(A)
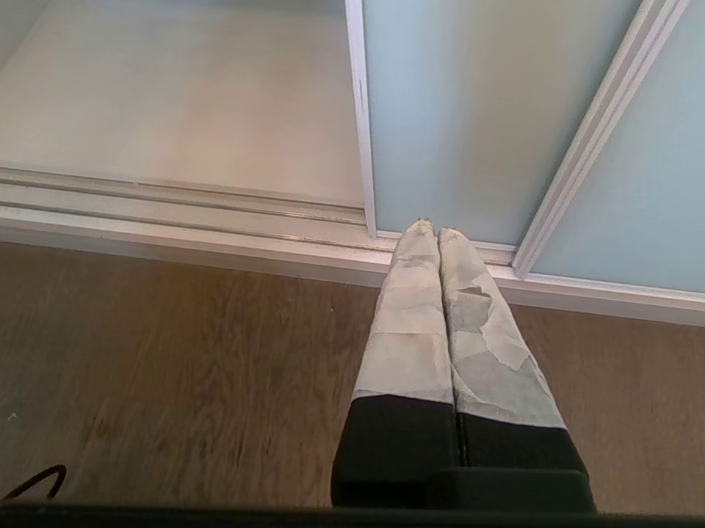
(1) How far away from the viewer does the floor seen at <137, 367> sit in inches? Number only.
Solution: 29.0
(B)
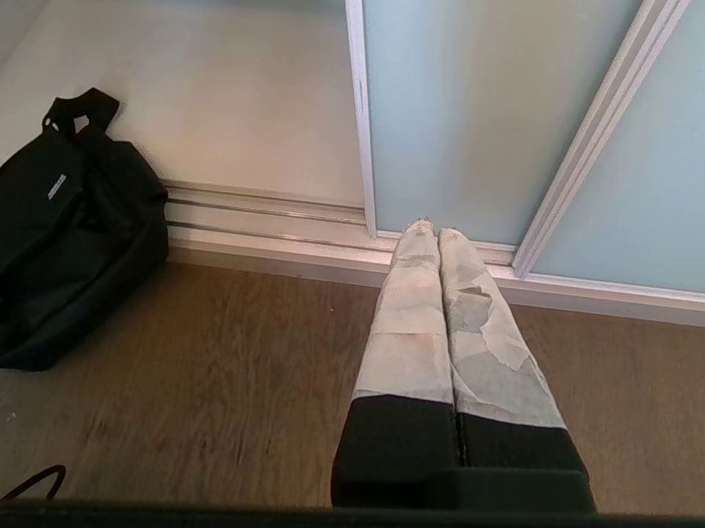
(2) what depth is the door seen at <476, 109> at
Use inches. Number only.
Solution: 18.1
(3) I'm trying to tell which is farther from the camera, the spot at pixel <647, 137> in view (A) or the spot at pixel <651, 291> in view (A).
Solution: spot at pixel <651, 291> in view (A)
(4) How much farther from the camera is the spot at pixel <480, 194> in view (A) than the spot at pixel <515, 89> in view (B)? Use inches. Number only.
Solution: 6.1
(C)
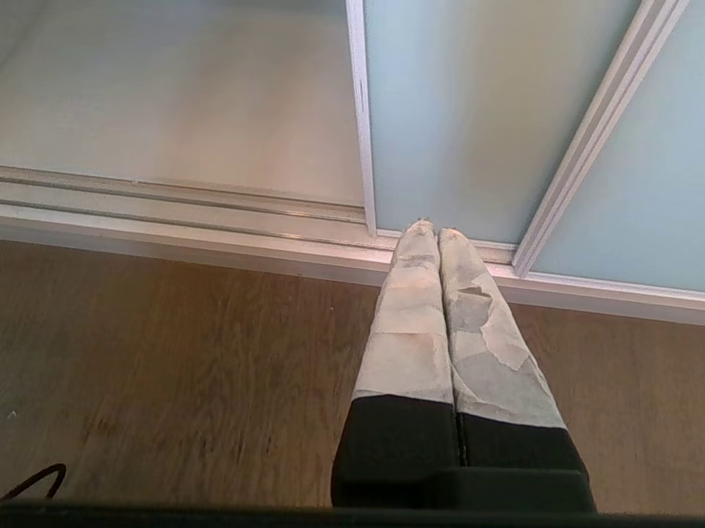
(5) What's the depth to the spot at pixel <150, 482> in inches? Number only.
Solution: 26.1
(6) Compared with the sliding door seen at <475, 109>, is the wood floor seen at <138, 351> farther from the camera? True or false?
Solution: true
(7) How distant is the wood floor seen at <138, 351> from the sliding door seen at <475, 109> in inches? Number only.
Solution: 23.8
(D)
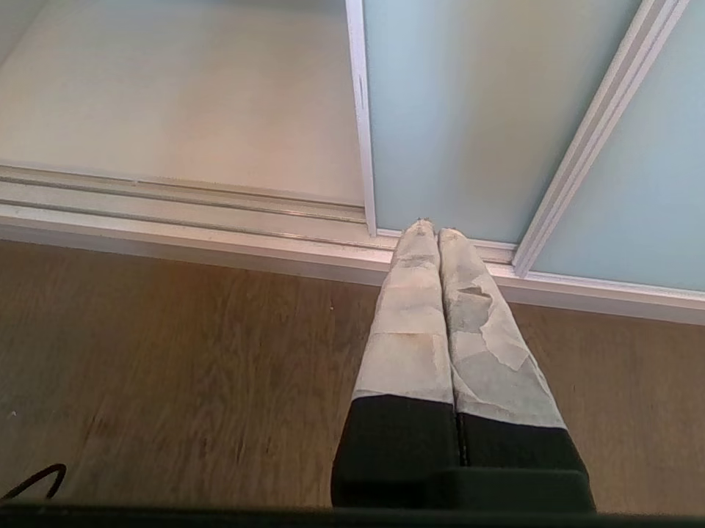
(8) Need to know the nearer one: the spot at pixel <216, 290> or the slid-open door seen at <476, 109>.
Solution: slid-open door seen at <476, 109>
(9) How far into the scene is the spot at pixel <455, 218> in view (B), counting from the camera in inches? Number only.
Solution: 25.1
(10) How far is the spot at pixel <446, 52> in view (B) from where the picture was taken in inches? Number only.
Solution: 16.0
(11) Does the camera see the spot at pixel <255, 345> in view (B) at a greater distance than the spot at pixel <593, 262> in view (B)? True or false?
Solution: true
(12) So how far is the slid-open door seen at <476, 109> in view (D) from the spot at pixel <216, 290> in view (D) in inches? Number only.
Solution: 20.1
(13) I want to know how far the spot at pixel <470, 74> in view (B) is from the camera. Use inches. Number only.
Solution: 16.6
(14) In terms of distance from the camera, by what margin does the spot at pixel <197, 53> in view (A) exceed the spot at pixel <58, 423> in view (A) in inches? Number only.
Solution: 8.0
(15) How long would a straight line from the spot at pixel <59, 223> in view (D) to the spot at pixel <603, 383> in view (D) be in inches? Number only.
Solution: 34.8
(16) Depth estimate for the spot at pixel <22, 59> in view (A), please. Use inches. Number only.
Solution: 36.4
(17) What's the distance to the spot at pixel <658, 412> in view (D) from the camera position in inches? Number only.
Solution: 26.2
